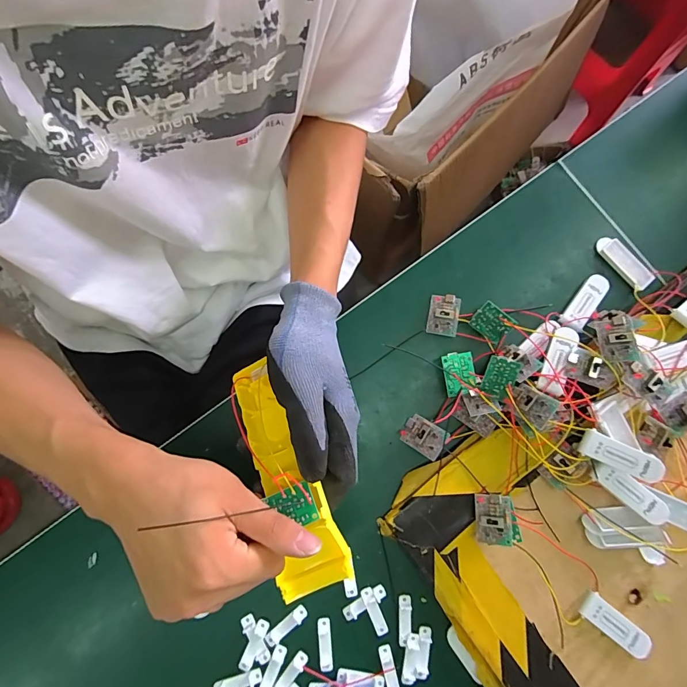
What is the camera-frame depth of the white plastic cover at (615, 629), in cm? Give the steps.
Edges: (584, 600), (649, 654)
Real span across the view: about 6.6 cm
Apparent span = sqrt((649 - 584)^2 + (654 - 600)^2) = 85 px
Focal length: about 390 px
Distance = focal length * real span / apparent span = 390 * 6.6 / 85 = 30.3 cm
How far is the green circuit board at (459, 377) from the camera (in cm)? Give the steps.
Edges: (448, 353), (457, 396)
Real span across the view: about 3.8 cm
Apparent span = sqrt((457 - 448)^2 + (396 - 353)^2) = 44 px
Distance = focal length * real span / apparent span = 390 * 3.8 / 44 = 33.7 cm
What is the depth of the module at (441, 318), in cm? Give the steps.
Edges: (447, 294), (440, 336)
Real span across the view: about 3.8 cm
Apparent span = sqrt((447 - 440)^2 + (336 - 294)^2) = 43 px
Distance = focal length * real span / apparent span = 390 * 3.8 / 43 = 34.5 cm
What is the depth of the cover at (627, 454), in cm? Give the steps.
Edges: (581, 439), (664, 476)
Real span across the view: about 6.8 cm
Apparent span = sqrt((664 - 581)^2 + (476 - 439)^2) = 91 px
Distance = focal length * real span / apparent span = 390 * 6.8 / 91 = 29.1 cm
